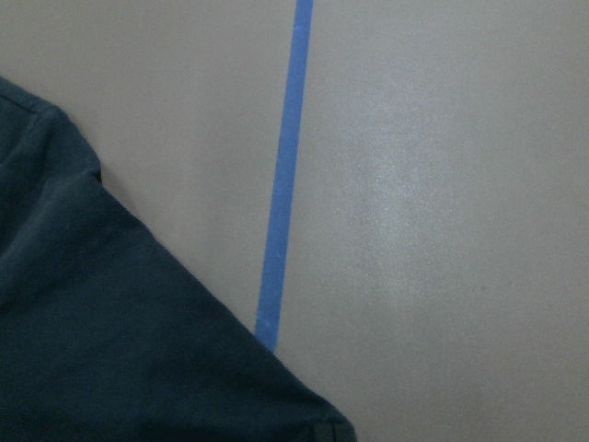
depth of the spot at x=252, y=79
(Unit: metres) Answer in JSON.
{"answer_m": 0.236}
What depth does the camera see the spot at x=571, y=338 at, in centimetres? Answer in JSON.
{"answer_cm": 16.8}
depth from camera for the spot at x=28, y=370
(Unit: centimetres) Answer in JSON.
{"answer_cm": 17.8}
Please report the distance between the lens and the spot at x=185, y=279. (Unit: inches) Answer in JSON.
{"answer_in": 7.5}
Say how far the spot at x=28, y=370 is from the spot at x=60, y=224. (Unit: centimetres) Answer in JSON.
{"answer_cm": 6.5}
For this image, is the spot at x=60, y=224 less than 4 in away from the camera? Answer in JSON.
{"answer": false}
